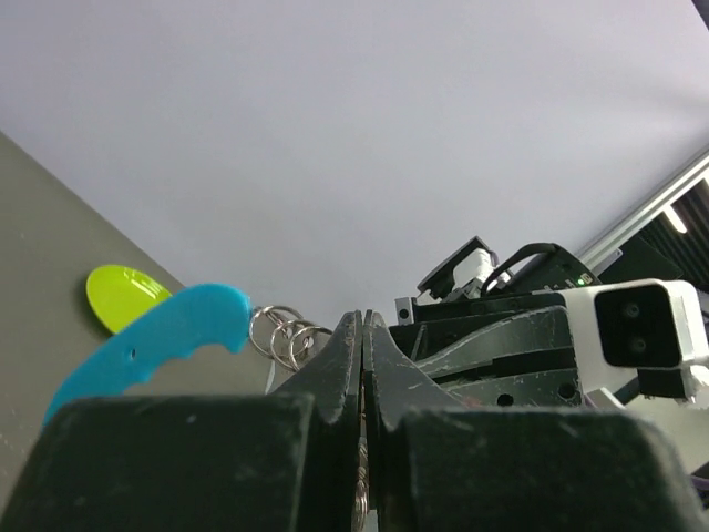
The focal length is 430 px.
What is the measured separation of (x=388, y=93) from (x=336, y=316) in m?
0.42

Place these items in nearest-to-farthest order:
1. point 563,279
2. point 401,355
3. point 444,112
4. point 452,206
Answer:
point 401,355 → point 563,279 → point 444,112 → point 452,206

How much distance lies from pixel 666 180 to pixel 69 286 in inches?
39.86

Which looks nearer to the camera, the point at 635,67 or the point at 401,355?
the point at 401,355

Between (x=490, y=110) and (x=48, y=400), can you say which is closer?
(x=48, y=400)

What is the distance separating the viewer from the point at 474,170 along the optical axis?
77.9 cm

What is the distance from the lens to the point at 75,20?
25.69 inches

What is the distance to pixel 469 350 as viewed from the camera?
210 millimetres

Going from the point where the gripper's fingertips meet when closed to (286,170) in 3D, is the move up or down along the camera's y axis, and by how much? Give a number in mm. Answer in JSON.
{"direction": "up", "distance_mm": 185}

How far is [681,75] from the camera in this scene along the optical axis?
0.76 metres

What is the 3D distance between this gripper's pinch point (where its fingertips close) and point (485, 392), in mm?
95

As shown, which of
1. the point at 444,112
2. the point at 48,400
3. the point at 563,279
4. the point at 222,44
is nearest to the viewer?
the point at 563,279

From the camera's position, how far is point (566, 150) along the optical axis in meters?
0.78

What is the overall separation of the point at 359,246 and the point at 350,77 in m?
0.29

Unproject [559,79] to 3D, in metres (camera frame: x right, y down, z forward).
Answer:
(0.345, -0.324, 0.740)

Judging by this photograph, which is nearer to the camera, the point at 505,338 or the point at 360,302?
the point at 505,338

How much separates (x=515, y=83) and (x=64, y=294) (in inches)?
29.19

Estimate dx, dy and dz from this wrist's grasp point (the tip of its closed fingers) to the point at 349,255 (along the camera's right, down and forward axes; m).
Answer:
(-0.021, -0.040, 0.660)

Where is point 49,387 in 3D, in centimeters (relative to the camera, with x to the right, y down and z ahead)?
(-29.5, 11.4, 40.6)

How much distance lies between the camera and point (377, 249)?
81.2 centimetres

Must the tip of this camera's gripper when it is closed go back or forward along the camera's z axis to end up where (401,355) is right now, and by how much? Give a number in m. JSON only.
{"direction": "back", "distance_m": 0.046}

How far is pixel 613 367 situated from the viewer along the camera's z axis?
230 mm

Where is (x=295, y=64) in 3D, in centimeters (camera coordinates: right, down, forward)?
(-10.5, -32.5, 69.4)

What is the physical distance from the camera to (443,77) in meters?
0.72

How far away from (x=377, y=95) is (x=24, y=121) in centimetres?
57.0

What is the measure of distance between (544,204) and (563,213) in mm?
46

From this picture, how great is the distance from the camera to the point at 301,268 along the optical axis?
2.651 feet
